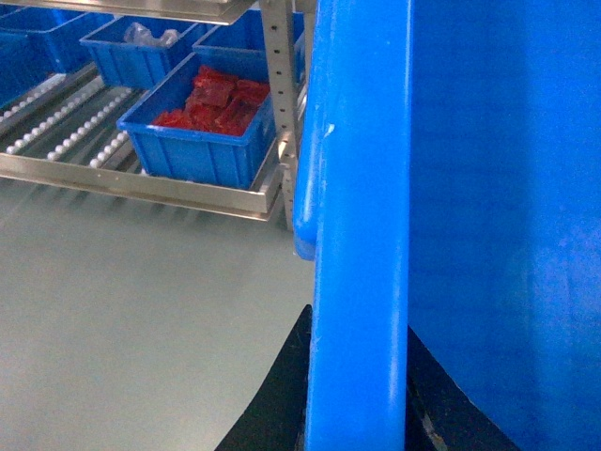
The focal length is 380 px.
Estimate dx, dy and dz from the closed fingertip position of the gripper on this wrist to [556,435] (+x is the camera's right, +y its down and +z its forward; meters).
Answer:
(0.109, 0.075, 0.082)

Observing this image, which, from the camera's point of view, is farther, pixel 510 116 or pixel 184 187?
pixel 184 187

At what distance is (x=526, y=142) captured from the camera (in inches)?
9.04

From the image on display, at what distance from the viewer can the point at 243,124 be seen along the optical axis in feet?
3.859

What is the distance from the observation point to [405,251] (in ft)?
0.215

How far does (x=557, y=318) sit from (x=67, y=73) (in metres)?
1.893

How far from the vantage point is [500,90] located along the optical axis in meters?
0.234

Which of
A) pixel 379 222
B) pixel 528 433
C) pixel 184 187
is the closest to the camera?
pixel 379 222

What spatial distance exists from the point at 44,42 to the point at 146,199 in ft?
3.031

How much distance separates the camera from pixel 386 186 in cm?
6.7

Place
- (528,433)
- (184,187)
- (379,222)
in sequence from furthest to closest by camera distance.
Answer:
(184,187) → (528,433) → (379,222)

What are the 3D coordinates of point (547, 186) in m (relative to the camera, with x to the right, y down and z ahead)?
(0.139, -0.028, 0.225)

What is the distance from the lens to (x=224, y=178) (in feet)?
3.447

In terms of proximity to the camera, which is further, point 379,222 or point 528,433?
point 528,433

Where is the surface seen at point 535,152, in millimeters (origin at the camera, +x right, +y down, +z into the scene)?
(134, -49, 229)

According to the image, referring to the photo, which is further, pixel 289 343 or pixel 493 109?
pixel 493 109

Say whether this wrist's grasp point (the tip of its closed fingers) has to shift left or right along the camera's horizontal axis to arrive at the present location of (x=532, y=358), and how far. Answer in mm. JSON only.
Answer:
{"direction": "right", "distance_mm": 109}

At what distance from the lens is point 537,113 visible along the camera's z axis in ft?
0.760

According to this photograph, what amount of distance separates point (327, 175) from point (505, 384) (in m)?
0.188

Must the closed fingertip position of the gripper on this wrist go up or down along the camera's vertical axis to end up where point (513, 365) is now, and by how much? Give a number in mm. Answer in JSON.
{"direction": "down", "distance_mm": 48}

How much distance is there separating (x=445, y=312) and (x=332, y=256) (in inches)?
6.23

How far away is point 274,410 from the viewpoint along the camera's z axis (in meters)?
0.065

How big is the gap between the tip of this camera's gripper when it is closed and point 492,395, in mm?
142

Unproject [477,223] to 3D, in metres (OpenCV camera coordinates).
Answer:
(0.094, -0.006, 0.217)

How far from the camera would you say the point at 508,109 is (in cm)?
23.3

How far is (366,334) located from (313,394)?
13mm

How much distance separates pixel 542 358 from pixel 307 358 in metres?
0.181
